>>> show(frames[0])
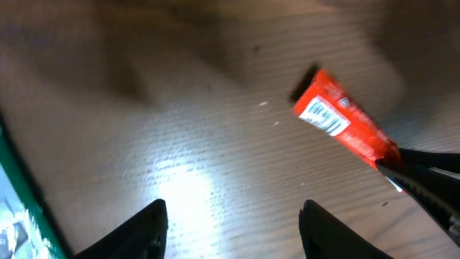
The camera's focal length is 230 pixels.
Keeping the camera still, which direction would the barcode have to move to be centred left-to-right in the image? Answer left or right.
left

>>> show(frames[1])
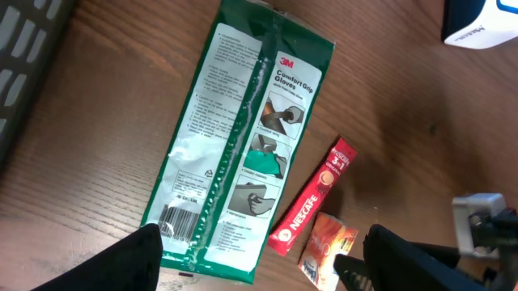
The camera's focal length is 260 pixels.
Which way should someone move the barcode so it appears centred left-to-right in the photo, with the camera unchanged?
right

